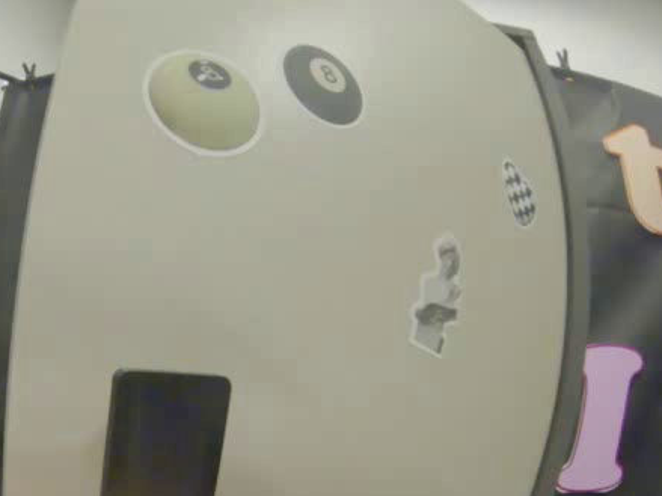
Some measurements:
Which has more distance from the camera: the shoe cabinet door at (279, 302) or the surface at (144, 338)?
The shoe cabinet door at (279, 302).
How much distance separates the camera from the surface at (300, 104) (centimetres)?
18.3 centimeters.
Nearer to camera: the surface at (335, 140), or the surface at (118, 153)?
The surface at (118, 153).
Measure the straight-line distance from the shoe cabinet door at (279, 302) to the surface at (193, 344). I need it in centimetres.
3.3 centimeters.
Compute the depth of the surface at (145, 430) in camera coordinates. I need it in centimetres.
9.7 centimeters.
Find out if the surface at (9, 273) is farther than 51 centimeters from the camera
Yes.
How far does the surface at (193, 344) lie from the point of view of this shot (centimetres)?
13.9 centimeters.
